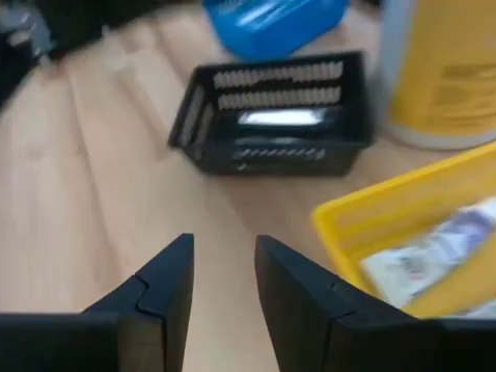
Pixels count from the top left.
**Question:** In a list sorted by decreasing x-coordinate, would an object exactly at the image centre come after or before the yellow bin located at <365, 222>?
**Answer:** after

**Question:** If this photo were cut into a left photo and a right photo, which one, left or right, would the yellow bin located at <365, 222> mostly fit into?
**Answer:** right

